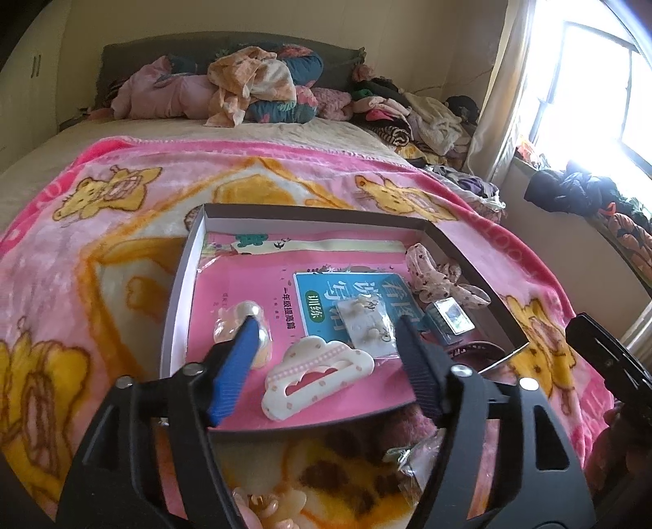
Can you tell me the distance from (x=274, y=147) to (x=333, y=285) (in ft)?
1.511

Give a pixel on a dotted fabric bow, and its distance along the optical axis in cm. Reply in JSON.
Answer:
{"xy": [442, 275], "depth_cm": 23.3}

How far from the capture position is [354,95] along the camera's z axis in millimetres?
1463

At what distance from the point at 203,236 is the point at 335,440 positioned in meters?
0.233

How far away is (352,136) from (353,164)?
0.519 m

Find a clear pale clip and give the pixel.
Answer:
[225, 329]

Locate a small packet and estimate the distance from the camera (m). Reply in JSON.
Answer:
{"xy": [450, 318], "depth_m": 0.205}

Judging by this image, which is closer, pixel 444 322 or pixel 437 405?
pixel 437 405

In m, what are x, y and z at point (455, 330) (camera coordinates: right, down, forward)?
(0.114, 0.063, 0.194)

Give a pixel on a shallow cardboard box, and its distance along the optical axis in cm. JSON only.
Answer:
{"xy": [184, 269], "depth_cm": 18.0}

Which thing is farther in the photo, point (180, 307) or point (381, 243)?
point (381, 243)

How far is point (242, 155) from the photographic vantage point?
0.481m

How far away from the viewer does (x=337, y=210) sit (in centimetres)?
30.1

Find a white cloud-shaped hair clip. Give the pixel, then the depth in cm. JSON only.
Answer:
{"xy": [318, 377], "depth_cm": 14.9}

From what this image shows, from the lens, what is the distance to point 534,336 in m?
0.241

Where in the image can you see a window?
(591,81)

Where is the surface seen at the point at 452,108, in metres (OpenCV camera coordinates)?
(1.026, -1.211, 1.565)

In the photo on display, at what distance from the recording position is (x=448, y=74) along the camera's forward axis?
1.725 m

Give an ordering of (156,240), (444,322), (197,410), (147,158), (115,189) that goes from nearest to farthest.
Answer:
1. (197,410)
2. (444,322)
3. (156,240)
4. (115,189)
5. (147,158)

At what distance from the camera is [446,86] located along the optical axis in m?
1.741

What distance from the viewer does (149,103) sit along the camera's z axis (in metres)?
0.810

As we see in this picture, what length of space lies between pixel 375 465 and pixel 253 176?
1.431 feet

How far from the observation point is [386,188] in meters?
0.524
